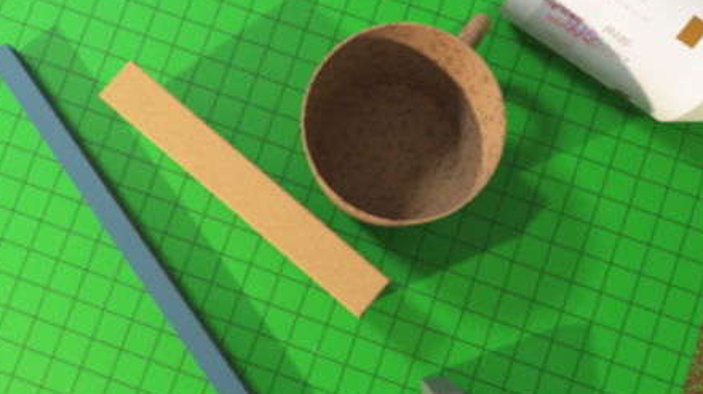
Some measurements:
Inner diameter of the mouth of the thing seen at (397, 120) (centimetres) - 8.9 cm
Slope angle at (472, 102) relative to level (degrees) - 87 deg
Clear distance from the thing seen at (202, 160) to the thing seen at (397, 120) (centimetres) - 1.2 cm
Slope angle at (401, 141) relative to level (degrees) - 0 deg
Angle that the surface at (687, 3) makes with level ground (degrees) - 7 deg
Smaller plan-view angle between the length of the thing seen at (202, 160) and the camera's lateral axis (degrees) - 40 deg
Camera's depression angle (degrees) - 83 deg
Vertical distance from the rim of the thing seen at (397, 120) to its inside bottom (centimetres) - 7.1 cm
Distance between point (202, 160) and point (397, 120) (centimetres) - 11.5 cm
